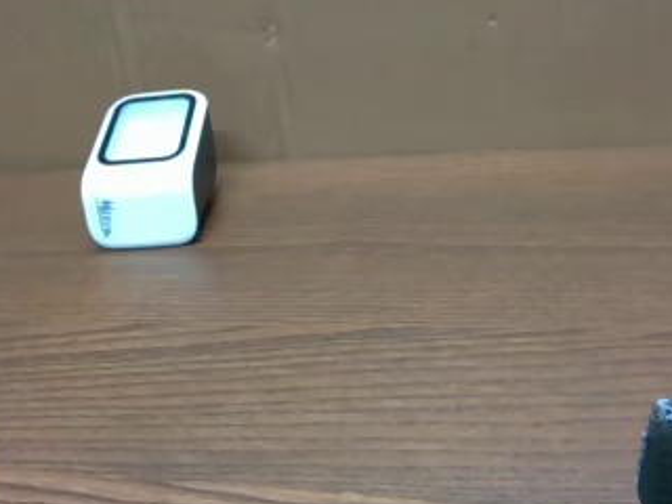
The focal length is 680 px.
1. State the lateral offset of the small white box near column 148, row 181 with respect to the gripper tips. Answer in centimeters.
Left by 12.2 centimeters.
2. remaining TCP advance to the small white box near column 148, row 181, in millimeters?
Approximately 396 millimeters.
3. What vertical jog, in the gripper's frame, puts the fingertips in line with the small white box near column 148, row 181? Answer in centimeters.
Down by 13.9 centimeters.
